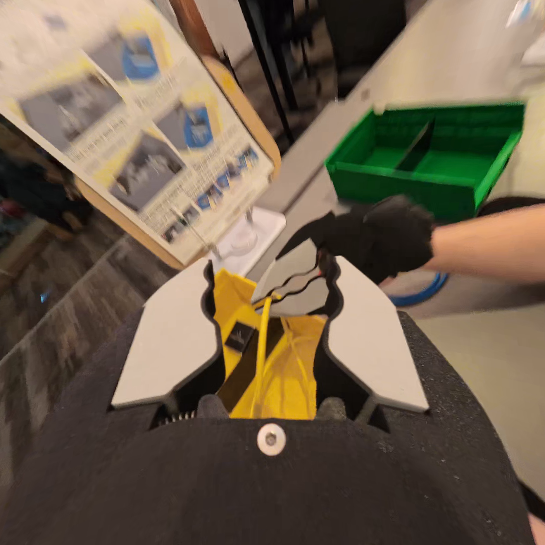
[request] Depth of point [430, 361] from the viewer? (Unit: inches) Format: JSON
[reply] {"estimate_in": 2.8}
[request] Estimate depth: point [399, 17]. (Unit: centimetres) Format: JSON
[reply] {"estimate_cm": 122.1}
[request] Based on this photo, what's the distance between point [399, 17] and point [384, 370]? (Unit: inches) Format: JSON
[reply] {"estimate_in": 74.0}
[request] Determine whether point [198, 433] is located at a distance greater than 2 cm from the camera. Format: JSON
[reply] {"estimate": true}
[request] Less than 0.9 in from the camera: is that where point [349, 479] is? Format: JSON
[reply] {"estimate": false}
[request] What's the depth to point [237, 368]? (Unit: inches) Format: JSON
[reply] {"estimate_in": 14.8}
